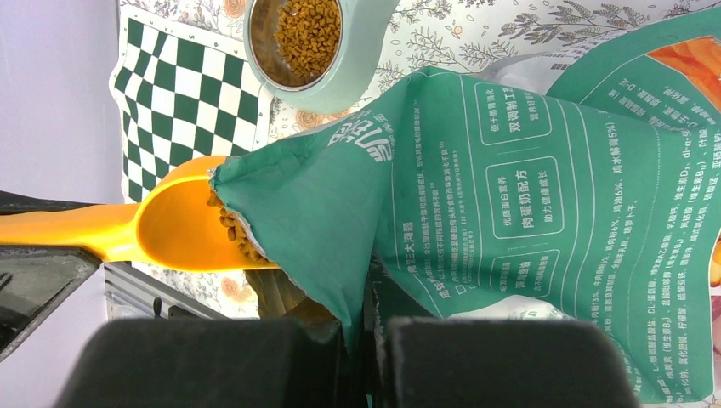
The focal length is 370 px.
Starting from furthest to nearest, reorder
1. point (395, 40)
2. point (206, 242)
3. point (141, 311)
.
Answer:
1. point (141, 311)
2. point (395, 40)
3. point (206, 242)

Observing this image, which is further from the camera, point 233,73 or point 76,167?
point 76,167

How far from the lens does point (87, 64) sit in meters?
0.626

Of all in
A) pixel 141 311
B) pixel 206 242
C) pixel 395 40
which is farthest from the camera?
pixel 141 311

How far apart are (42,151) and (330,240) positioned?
73.4 cm

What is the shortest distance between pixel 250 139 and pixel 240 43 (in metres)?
0.122

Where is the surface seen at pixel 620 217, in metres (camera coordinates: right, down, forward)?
(0.116, 0.004, 0.166)

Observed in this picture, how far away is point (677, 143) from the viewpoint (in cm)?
16.0

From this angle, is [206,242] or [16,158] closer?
[206,242]

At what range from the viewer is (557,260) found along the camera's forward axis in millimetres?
168

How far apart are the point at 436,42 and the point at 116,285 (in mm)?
754

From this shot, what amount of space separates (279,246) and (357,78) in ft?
1.068

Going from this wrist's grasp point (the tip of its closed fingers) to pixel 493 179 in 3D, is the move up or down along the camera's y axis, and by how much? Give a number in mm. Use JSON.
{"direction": "up", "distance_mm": 31}

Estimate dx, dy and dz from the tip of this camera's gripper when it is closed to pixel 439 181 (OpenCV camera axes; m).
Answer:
(0.033, -0.030, 0.009)

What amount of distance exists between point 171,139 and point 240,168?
0.513m

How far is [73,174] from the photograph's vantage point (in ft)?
2.138

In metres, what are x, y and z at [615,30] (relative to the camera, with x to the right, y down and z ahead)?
(0.205, -0.145, 0.296)

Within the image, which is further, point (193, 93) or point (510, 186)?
point (193, 93)

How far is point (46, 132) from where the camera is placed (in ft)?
1.968

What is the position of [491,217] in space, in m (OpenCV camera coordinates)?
(0.057, 0.004, 0.163)

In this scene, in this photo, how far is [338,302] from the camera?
8.6cm

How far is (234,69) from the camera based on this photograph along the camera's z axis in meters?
0.481

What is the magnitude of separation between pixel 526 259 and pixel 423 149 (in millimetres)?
69

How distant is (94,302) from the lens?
747mm

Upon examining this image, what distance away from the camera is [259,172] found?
11.9cm

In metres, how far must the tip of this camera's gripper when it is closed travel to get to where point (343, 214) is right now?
0.047

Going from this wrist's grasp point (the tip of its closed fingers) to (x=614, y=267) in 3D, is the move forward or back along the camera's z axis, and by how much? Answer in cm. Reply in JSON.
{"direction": "forward", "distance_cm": 2.2}
